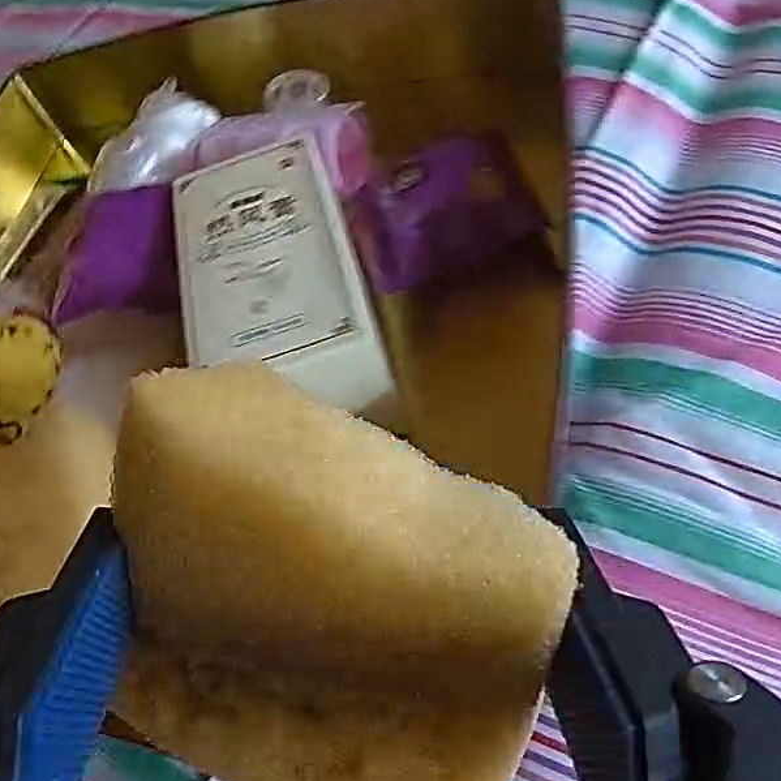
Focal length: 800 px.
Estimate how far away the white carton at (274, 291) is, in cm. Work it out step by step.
Real span ~ 5.4 cm
Edge pixels: (183, 321), (360, 264)
Span in pixels = sqrt((360 - 183)**2 + (321 - 264)**2) = 186 px
Distance from the camera = focal length * real span / span in pixels = 800 * 5.4 / 186 = 23.2 cm
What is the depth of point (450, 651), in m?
0.093
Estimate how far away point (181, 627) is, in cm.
10.6
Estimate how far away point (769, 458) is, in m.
0.206
